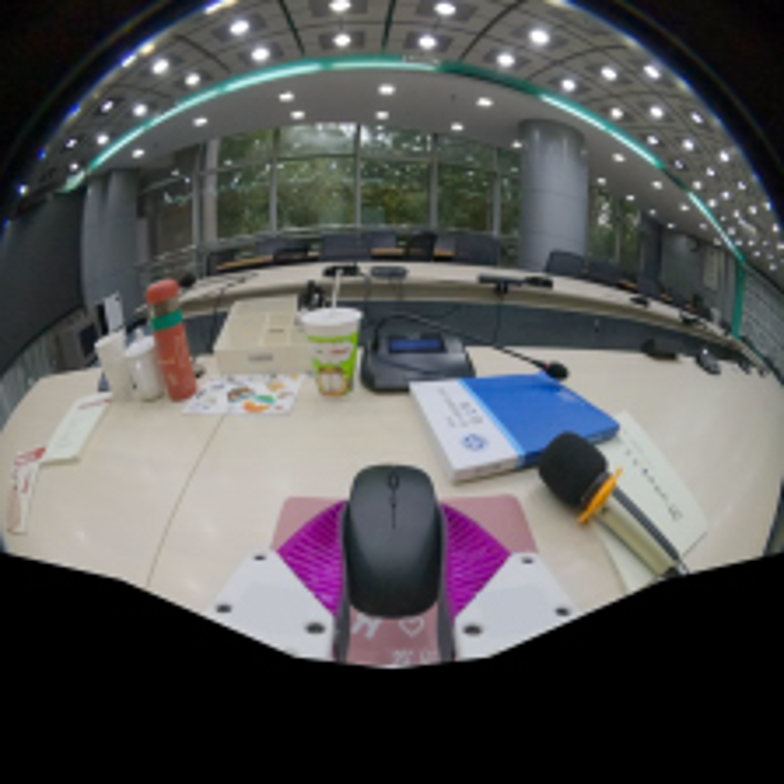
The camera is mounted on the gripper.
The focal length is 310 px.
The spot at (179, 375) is 5.0cm above the tabletop.
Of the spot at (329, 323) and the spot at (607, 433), the spot at (607, 433) is lower.
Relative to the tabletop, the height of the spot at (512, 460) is 2.1cm.
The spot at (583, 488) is 4.7cm above the tabletop.
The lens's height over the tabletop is 26.1cm.
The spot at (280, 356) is 3.3cm above the tabletop.
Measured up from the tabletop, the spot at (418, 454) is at 0.0cm.
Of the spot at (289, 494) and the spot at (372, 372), the spot at (289, 494) is lower.
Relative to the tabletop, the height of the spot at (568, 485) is 4.2cm.
